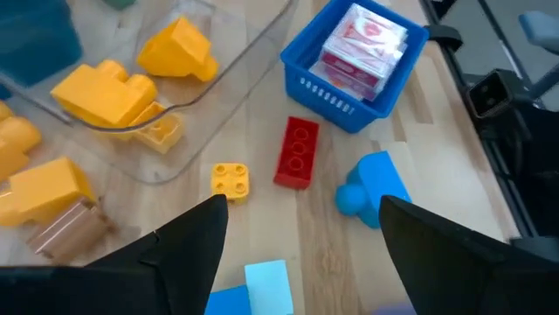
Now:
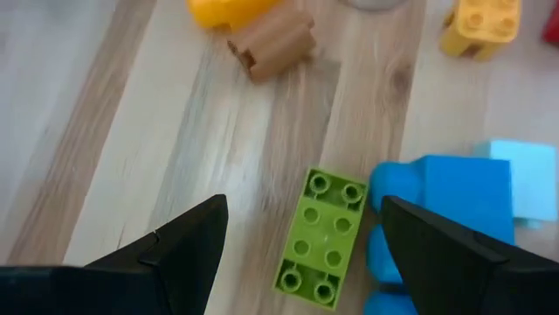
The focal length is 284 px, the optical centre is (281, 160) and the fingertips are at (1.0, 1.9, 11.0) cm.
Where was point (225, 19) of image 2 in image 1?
[33, 217]
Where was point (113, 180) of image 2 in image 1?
out of view
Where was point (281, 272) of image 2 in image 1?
out of view
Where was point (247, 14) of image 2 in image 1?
[51, 212]
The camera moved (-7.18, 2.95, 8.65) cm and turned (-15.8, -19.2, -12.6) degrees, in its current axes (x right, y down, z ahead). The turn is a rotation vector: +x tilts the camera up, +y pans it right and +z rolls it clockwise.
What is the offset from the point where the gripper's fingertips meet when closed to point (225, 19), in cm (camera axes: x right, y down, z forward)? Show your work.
Match in image 1: (33, 217)
Lens distortion: small
With the camera's turn undone = (33, 217) rotated by (15.8, 19.2, 12.6) degrees = (168, 99)
Shift in y = 99 - 19 = 80 px
Pixels from centre = 99 - 160 = -61 px
Depth = (focal length * move down - pixels from centre * move ahead) / shift = (284 * 2.95 - (-61) * 8.65) / 80 = (837.8 - (-527.65)) / 80 = 1365.45 / 80 = 17.1 cm
Right of the camera = (x - centre x) * depth / focal length = (225 - 281) * 17.1 / 284 = -3.4 cm
Down from the camera = (y - centre y) * depth / focal length = (19 - 160) * 17.1 / 284 = -8.5 cm
From the fingertips = (right, down, depth) - fingertips = (-3.4, -8.5, 17.1) - (1.0, 1.9, 11.0) = (-4.4, -10.4, 6.1) cm
Would closing now pinch that exact spot? no
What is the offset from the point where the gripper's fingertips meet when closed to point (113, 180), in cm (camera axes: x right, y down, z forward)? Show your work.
Match in image 1: out of view, so can't triangulate
Depth ~ 17.1 cm
Right of the camera = (x - centre x) * depth / focal length = (113 - 281) * 17.1 / 284 = -10.1 cm
Down from the camera = (y - centre y) * depth / focal length = (180 - 160) * 17.1 / 284 = 1.2 cm
From the fingertips = (right, down, depth) - fingertips = (-10.1, 1.2, 17.1) - (1.0, 1.9, 11.0) = (-11.1, -0.7, 6.1) cm
Would closing now pinch that exact spot? no
